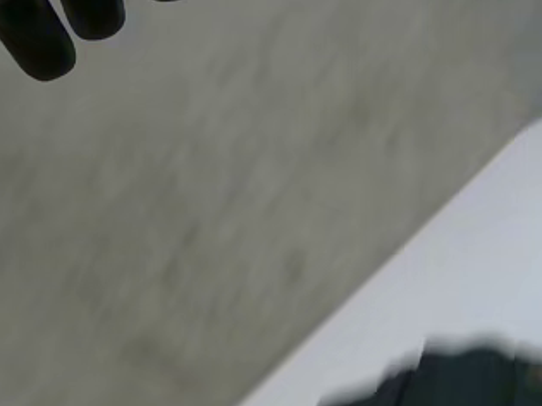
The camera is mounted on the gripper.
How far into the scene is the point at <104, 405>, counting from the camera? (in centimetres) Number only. 62.7
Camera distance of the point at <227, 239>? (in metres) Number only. 0.701
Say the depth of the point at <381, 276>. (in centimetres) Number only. 75.7
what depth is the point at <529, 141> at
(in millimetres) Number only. 871
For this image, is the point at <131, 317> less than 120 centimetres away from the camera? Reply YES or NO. YES
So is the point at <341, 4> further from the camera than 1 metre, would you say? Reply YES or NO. NO
